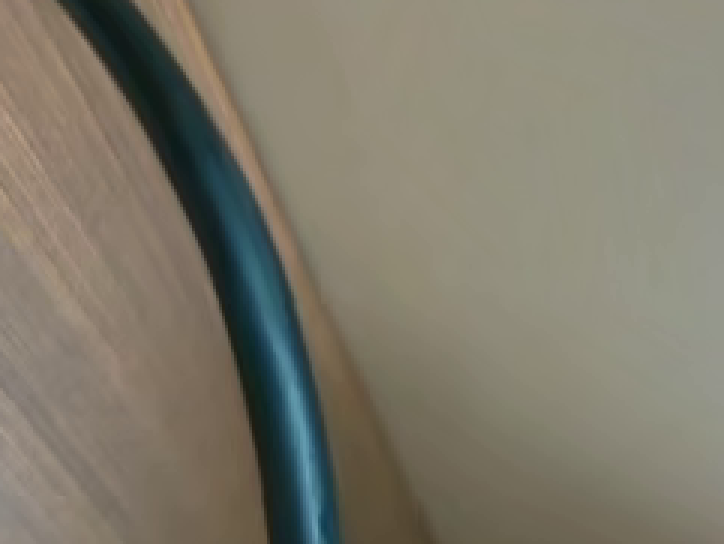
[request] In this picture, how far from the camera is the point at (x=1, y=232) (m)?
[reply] 0.486 meters or so.
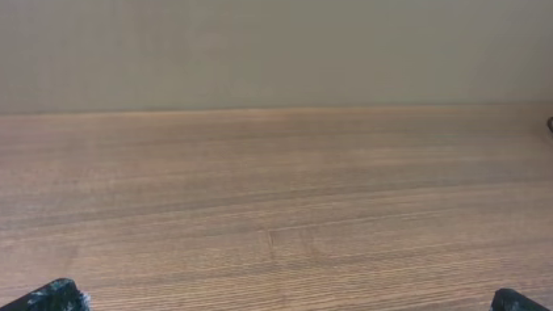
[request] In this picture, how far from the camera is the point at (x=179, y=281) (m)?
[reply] 0.335 meters or so.
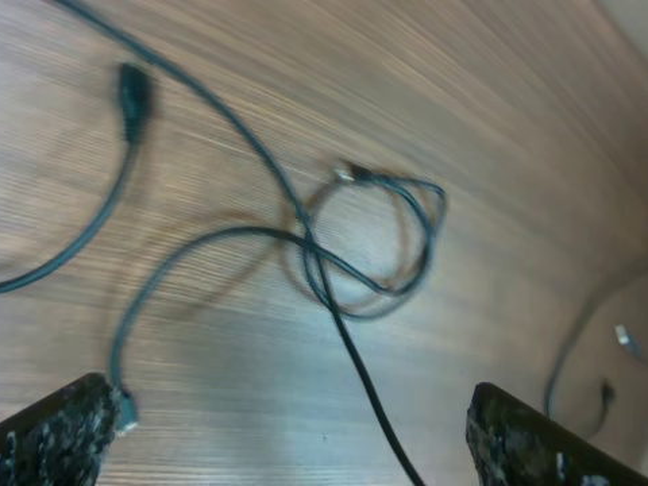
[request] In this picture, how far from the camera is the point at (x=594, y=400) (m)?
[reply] 0.654 meters or so.
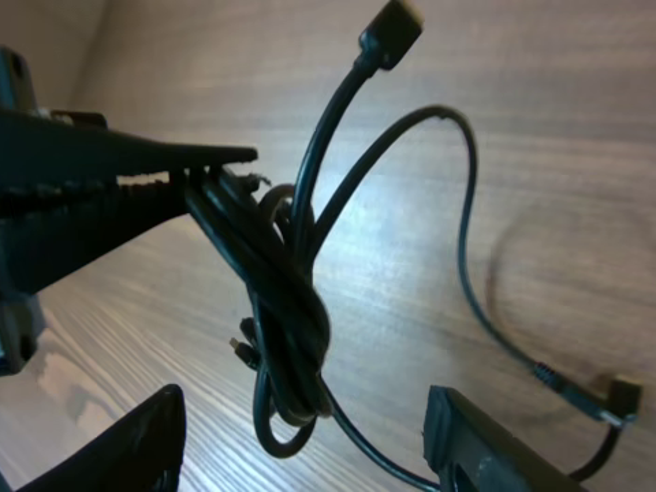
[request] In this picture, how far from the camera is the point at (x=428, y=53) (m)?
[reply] 0.386 meters or so.
